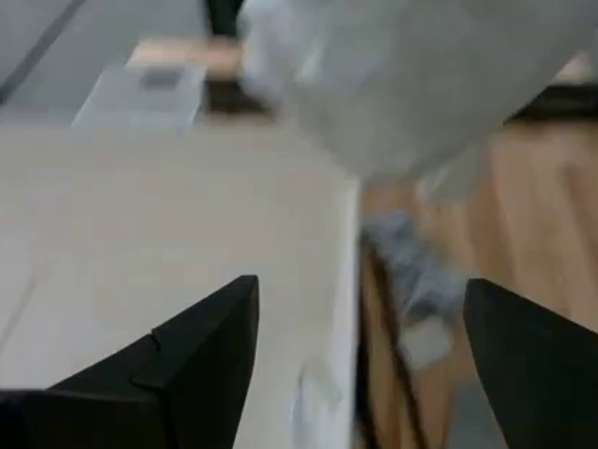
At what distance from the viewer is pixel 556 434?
7.1cm

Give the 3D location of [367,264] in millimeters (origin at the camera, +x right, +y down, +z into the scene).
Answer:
(78, 46, 518)

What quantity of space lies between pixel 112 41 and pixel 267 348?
246.6 centimetres

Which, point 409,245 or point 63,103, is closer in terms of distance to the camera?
point 409,245

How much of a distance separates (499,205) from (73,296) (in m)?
0.50

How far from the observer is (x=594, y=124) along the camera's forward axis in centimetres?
64.6

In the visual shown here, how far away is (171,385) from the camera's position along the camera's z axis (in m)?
0.06

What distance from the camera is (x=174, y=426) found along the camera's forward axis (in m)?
0.06

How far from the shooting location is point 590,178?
0.58 meters

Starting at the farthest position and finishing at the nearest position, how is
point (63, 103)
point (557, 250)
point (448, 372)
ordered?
1. point (63, 103)
2. point (557, 250)
3. point (448, 372)

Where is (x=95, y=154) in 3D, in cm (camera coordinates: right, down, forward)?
(-15.8, -5.5, 36.8)

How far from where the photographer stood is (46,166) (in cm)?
38.2

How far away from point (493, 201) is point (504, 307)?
525mm

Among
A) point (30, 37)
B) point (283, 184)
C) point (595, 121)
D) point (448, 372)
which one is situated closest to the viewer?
point (283, 184)

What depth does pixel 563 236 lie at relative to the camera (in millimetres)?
528

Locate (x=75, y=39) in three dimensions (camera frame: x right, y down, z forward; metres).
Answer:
(-1.184, -0.988, 2.506)

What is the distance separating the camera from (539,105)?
662 mm

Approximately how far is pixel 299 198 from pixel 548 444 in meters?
0.31

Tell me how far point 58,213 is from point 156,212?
0.09 meters

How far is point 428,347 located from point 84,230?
347mm

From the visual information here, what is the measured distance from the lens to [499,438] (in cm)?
39.3

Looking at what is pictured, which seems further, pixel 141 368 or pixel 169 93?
pixel 169 93
